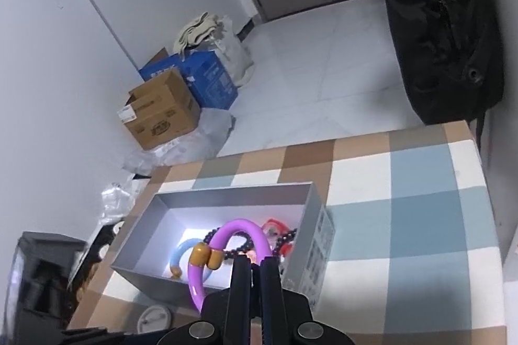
If the camera had to face the box at (161, 110) squarely, which way would it rotate, right or left? -> Left
To grab the box at (161, 110), should the gripper move toward the left or right side of the image? -> Left
